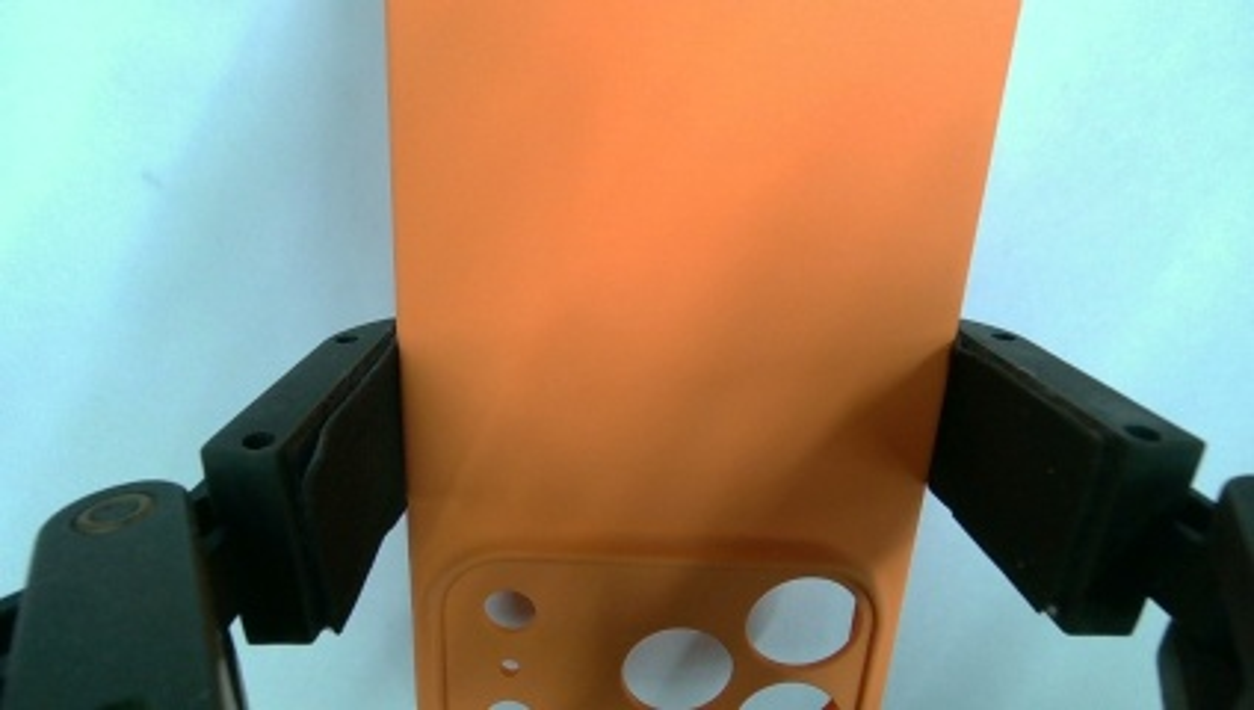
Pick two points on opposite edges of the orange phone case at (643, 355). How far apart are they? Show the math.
Actual span ≈ 6.9 cm
Endpoints: (403, 355), (944, 355)
Span in pixels = 944 - 403 = 541 px
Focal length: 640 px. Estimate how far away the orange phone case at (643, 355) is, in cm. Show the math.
Depth = focal length * actual span / span in pixels = 640 * 6.9 / 541 = 8.2 cm
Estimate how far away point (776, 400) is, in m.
0.08
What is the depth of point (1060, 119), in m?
0.13
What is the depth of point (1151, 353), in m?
0.14
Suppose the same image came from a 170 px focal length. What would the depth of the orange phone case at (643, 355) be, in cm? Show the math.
Depth = focal length * actual span / span in pixels = 170 * 6.9 / 541 = 2.2 cm
